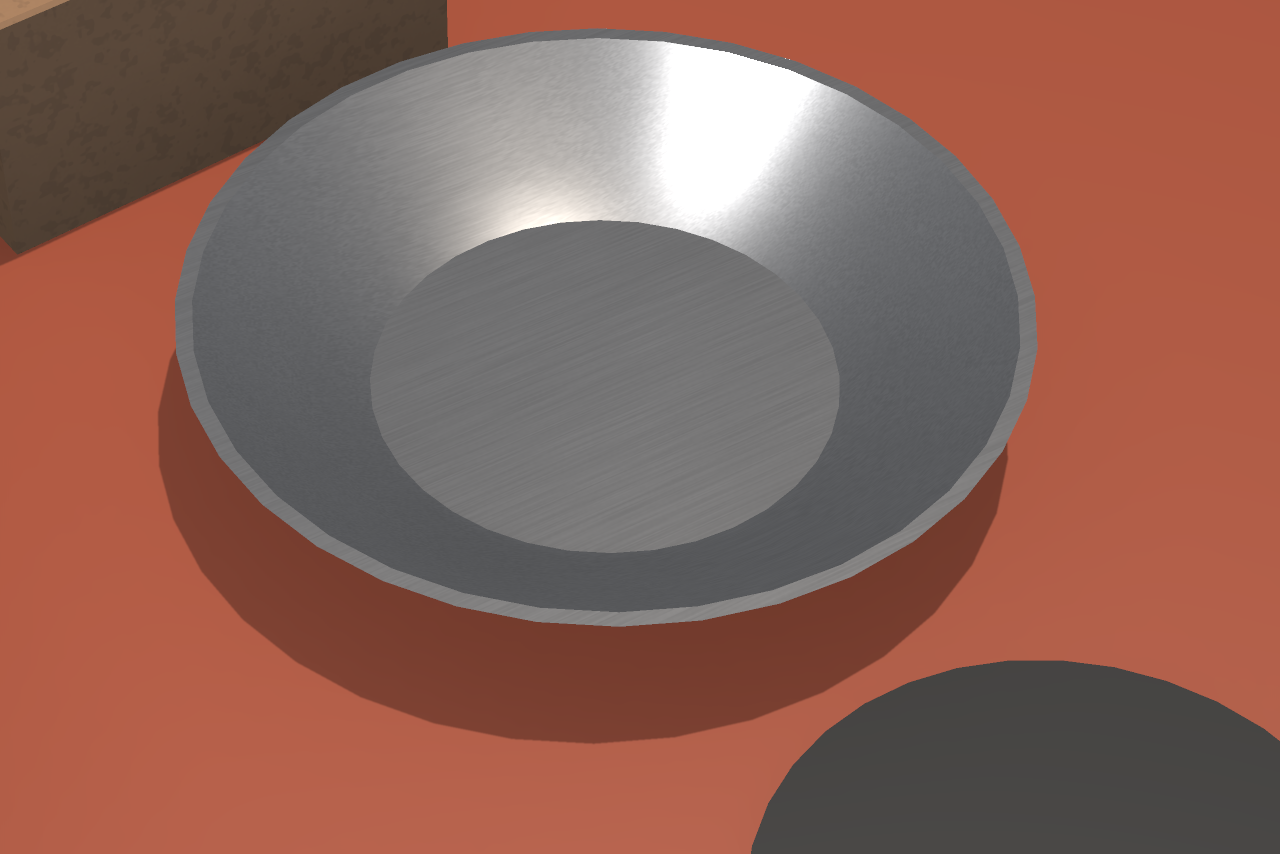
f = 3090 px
[INFO] viewer distance to the surface at column 1176, row 657: 0.517 meters
[INFO] estimated depth of the plate near column 605, row 327: 0.564 meters
[INFO] the surface at column 631, row 43–the plate near column 605, row 327 distance: 0.062 meters
[INFO] the surface at column 889, row 427 depth value: 0.540 meters
[INFO] the surface at column 631, row 43 observed depth: 0.591 meters
[INFO] estimated depth of the surface at column 413, row 304: 0.567 meters
[INFO] range to the surface at column 531, row 436: 0.544 meters
[INFO] the surface at column 443, row 122 distance from lens: 0.583 meters
